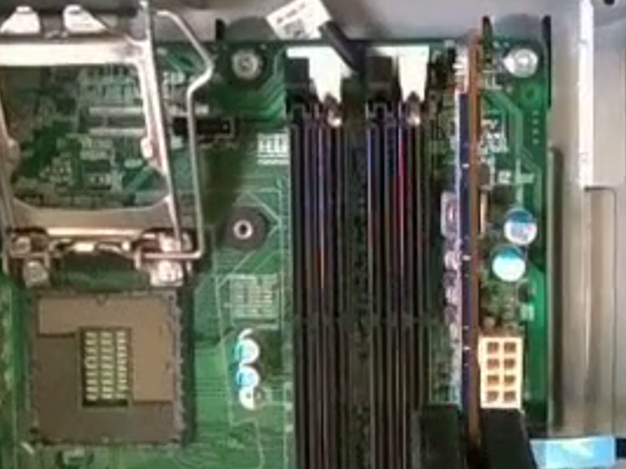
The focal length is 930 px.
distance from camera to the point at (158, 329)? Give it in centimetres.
25.3 cm
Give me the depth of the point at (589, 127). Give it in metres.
0.240 m
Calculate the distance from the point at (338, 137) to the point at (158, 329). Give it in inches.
2.8 in
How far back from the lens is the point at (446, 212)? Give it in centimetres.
24.7 cm
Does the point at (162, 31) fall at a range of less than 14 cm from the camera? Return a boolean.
false
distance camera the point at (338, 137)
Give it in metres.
0.237 m
